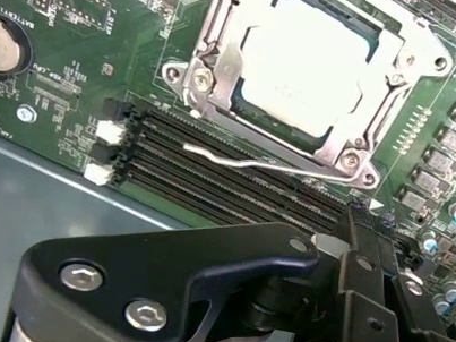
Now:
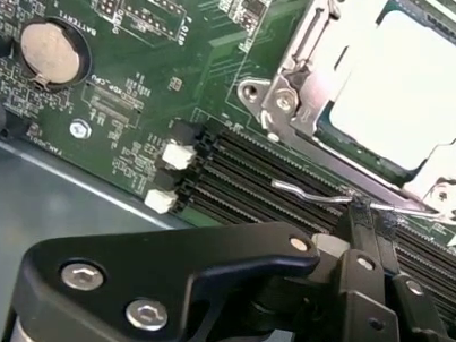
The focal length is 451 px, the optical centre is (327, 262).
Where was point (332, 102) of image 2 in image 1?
[242, 79]
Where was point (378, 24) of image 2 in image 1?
[274, 7]
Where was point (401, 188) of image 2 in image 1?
[313, 155]
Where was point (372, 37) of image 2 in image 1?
[271, 19]
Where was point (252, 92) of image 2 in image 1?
[175, 74]
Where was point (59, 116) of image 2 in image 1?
[7, 102]
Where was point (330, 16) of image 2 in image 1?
[233, 2]
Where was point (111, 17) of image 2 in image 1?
[46, 11]
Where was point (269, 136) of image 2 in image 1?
[192, 112]
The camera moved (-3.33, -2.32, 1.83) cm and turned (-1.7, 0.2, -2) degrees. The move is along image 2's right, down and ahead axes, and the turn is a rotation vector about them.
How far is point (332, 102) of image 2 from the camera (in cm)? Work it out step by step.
In image 1: (242, 79)
Lens distortion: small
Corrected for the turn = (242, 79) rotated by (1.7, -0.2, 2) degrees = (246, 60)
Parallax in x = 246 - 332 = -86 px
Pixels from centre = 246 - 327 = -81 px
Depth = (focal length · move right - pixels from centre · move ahead) / parallax = (451 · (-3.33) - (-81) · 1.83) / (-86) = (-1501.83 - (-148.23)) / (-86) = -1353.6 / (-86) = 15.7 cm
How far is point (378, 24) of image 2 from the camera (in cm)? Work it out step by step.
In image 1: (274, 7)
Lens distortion: small
Corrected for the turn = (274, 7) rotated by (1.7, -0.2, 2) degrees = (281, -13)
Parallax in x = 281 - 378 = -97 px
Pixels from centre = 281 - 327 = -46 px
Depth = (focal length · move right - pixels from centre · move ahead) / parallax = (451 · (-3.33) - (-46) · 1.83) / (-97) = (-1501.83 - (-84.18)) / (-97) = -1417.65 / (-97) = 14.6 cm
